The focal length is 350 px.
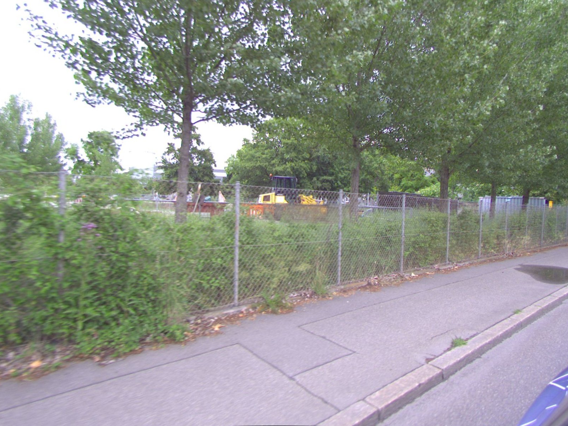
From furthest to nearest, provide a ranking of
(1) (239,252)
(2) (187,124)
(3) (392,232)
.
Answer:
(3) (392,232)
(2) (187,124)
(1) (239,252)

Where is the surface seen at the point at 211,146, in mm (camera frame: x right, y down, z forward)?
(-11210, -9945, 54085)

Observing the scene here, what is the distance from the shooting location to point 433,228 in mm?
8134

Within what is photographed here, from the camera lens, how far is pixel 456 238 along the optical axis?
9676 millimetres

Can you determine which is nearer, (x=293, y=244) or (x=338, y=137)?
(x=293, y=244)

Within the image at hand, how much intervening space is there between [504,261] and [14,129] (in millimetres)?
37097

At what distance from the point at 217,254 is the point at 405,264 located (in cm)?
484

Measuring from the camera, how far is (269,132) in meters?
7.06

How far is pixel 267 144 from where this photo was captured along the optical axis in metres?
44.0

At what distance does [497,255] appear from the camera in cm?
1027

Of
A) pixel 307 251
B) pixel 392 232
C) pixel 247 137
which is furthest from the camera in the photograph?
pixel 247 137

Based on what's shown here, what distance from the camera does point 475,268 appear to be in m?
8.32

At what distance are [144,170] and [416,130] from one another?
6518 millimetres

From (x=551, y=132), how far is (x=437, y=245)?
8.11 metres

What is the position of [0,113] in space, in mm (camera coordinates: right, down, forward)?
(-20104, -6791, 24584)

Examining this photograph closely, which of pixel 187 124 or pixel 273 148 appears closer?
pixel 187 124

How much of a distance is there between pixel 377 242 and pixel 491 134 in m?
6.26

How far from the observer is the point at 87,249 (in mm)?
3345

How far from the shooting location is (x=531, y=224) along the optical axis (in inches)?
503

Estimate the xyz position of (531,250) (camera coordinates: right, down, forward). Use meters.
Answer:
(8.42, 1.22, 12.12)

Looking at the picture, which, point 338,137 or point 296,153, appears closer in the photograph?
point 338,137

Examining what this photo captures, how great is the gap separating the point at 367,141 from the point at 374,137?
1.82 feet

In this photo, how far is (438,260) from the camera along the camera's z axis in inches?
338
